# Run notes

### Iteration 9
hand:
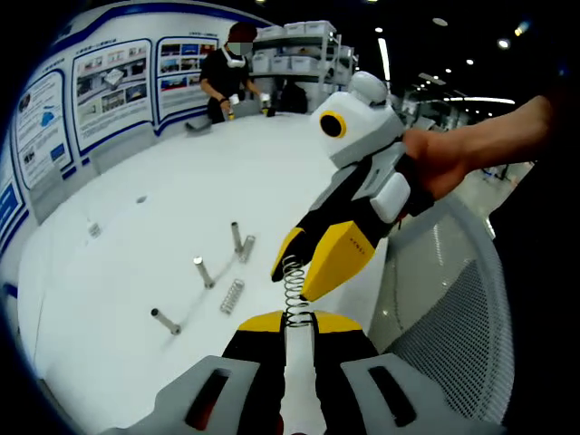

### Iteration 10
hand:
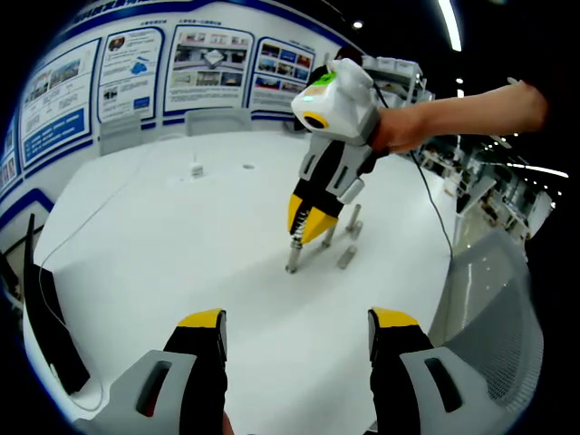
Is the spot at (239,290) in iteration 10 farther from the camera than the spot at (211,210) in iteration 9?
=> no
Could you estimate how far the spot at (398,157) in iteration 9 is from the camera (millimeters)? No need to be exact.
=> 123
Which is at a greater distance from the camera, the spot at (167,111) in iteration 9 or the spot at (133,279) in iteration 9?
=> spot at (167,111) in iteration 9
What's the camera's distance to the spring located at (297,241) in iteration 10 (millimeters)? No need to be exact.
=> 236
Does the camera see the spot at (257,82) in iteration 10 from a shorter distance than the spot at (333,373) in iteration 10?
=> no
